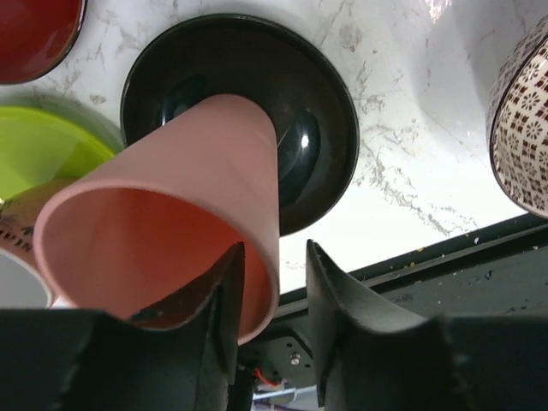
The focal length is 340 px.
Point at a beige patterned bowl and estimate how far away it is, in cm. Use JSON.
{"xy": [518, 102], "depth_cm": 18.5}
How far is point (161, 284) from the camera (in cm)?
16.3
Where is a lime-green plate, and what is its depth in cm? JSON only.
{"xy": [44, 147], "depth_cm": 24.0}
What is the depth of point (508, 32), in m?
0.178
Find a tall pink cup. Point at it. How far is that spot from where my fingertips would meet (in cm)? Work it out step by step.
Where the fingertips would meet: pixel (275, 249), depth: about 14.9 cm
Tall pink cup: pixel (130, 233), depth: about 16.3 cm
Ahead = object depth - fingertip depth = 16.3 - 14.9 = 1.4 cm
Right of the fingertips: about -7.1 cm
Down from the fingertips: about -0.6 cm
Total distance = sqrt(ahead^2 + right^2 + down^2) = sqrt(1.4^2 + (-7.1)^2 + (-0.6)^2) = 7.3 cm
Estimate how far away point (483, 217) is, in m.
0.245
